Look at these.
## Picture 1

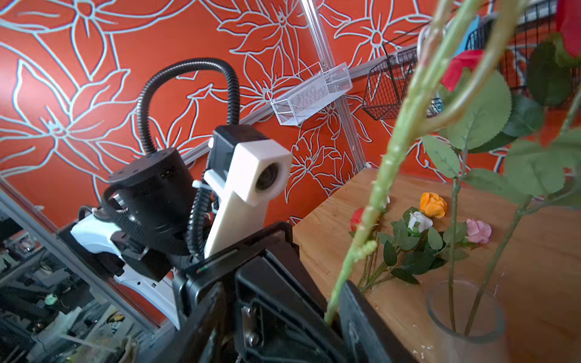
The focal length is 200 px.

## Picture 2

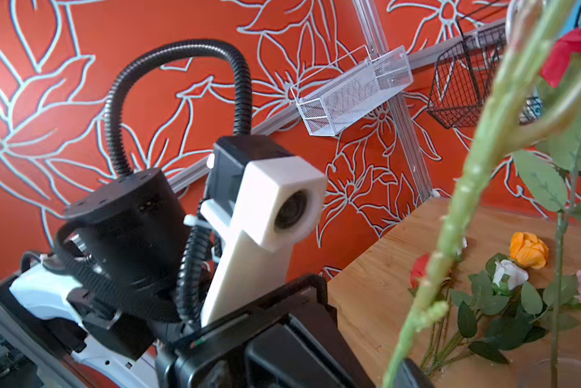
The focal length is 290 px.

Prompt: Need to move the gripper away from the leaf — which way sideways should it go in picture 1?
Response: Left.

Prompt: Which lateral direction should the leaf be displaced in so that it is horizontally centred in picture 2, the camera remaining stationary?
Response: Left.

